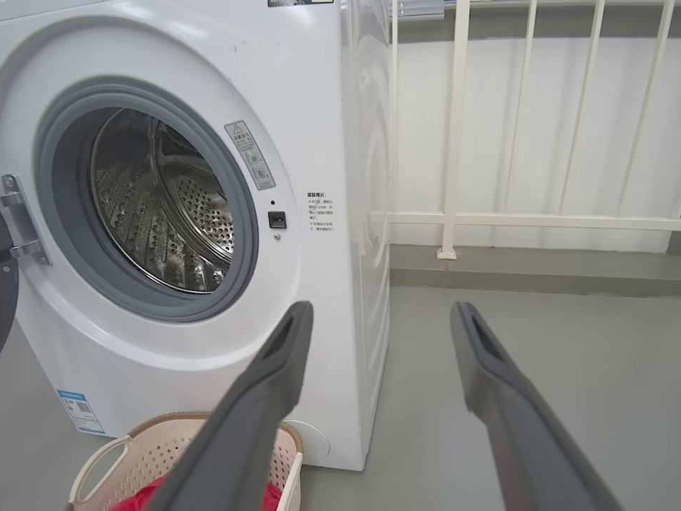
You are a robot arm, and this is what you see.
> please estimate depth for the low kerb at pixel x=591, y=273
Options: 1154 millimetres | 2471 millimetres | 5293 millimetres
1154 millimetres
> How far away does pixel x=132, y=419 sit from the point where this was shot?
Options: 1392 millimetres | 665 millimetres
665 millimetres
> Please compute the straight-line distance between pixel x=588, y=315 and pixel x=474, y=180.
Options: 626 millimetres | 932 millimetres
626 millimetres
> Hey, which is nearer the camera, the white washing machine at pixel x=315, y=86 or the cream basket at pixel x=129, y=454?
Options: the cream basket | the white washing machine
the white washing machine
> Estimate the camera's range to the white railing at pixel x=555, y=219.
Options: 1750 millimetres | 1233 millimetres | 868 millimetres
1233 millimetres
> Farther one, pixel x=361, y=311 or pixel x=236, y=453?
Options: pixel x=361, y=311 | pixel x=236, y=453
pixel x=361, y=311
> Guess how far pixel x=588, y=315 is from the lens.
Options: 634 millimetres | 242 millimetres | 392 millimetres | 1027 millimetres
1027 millimetres
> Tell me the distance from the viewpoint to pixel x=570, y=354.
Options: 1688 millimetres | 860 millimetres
860 millimetres
